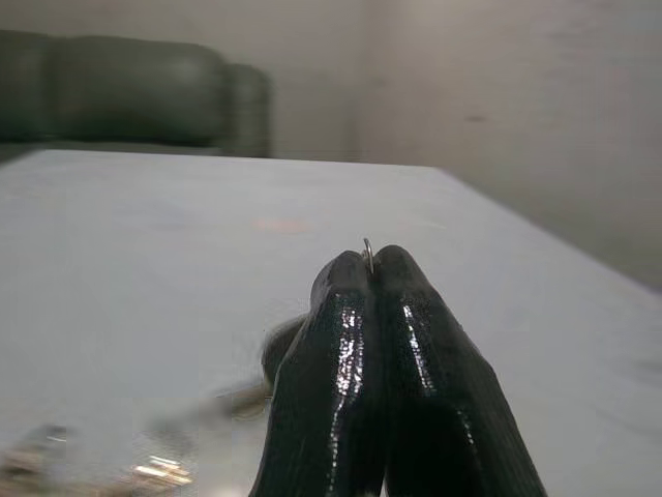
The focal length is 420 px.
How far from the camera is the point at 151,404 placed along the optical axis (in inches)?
8.32

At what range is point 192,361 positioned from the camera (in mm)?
245

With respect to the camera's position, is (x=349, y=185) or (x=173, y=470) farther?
(x=349, y=185)

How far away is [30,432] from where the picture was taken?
0.191 m

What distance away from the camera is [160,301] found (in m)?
0.302

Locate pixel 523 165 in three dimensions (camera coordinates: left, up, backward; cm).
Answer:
(-37.6, 15.1, -80.7)

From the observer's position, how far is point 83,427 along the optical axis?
19.5 cm

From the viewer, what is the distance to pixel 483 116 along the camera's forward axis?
2.905ft

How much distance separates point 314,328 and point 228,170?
0.844 meters

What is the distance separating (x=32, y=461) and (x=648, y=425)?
29.3cm

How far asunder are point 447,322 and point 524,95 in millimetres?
873

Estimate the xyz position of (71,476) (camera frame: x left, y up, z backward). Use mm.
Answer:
(104, -94, -170)

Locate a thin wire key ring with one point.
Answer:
[367,249]

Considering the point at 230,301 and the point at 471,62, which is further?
the point at 471,62

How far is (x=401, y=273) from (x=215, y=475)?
14.2cm

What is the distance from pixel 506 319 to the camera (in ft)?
1.026

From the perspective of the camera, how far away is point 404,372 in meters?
0.063

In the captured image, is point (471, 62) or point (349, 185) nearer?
point (349, 185)
